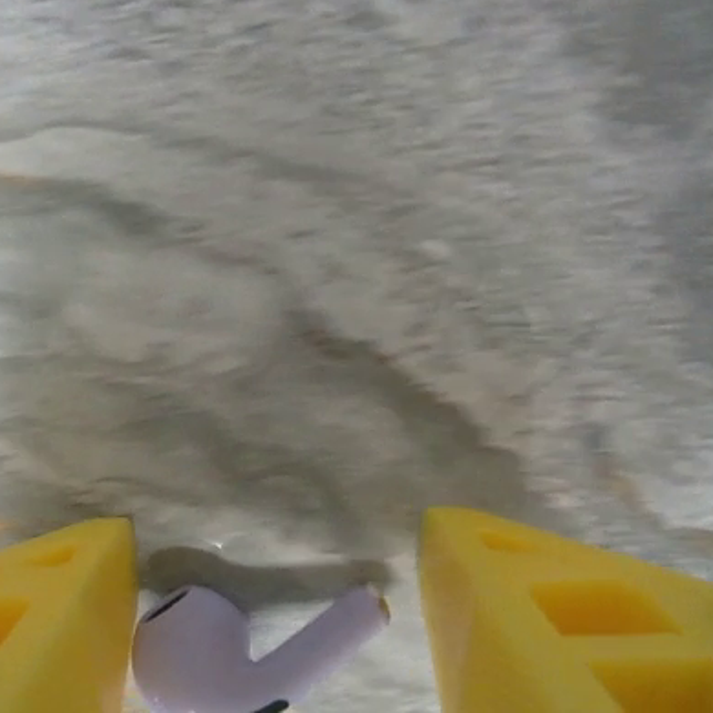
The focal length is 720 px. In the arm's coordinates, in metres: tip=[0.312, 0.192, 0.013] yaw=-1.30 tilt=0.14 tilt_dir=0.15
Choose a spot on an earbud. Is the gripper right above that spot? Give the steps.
Earbud: at (191, 644)
Going straight down, the gripper lands at: (277, 543)
Gap right in the picture ≈ -0.012 m
Gap up in the picture ≈ -0.011 m
Picture right, in the arm's axes = (cos(yaw), sin(yaw)) = (cos(-1.30), sin(-1.30)) = (0.267, -0.964)
Picture up, in the arm's axes = (-sin(yaw), cos(yaw)) = (0.964, 0.267)
Move = gap right · picture right + gap up · picture up = -0.012 · (0.267, -0.964) + (-0.011) · (0.964, 0.267) = (-0.014, 0.009) m
Target = tip + move = (0.312, 0.192) + (-0.014, 0.009) = (0.298, 0.201) m
Distance to move = √((-0.014)² + 0.009²) = 0.017 m
Lined up (within 0.02 m)? 0.017 < 0.02, so yes
